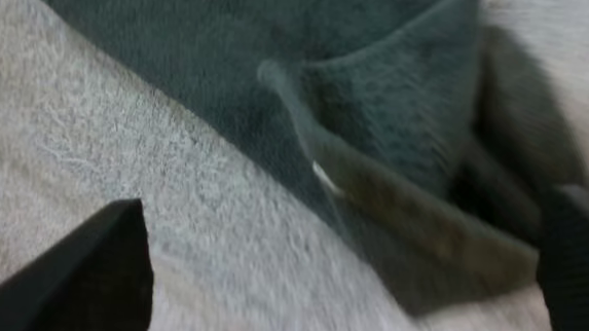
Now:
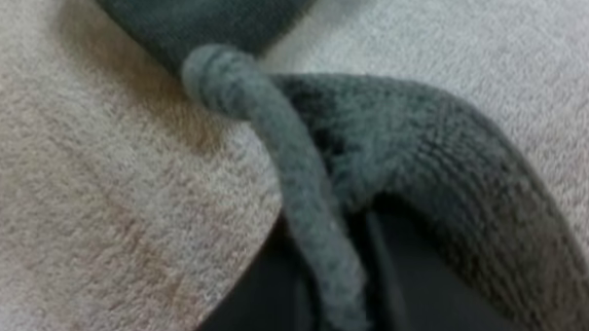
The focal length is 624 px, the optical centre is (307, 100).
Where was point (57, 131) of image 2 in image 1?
out of view
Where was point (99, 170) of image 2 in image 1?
out of view
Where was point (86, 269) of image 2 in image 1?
out of view
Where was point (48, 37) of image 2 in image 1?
out of view
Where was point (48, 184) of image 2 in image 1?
out of view
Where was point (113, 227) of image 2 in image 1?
out of view
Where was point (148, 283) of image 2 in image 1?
out of view
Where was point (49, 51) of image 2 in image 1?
out of view
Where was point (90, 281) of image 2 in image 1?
out of view
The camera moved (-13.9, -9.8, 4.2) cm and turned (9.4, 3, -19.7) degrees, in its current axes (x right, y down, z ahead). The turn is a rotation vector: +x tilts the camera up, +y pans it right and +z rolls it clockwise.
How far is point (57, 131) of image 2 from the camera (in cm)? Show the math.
Match in image 1: out of view, so can't triangulate
Depth ≈ 32.8 cm
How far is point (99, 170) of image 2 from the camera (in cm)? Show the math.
Match in image 1: out of view, so can't triangulate
Depth ≈ 31.4 cm
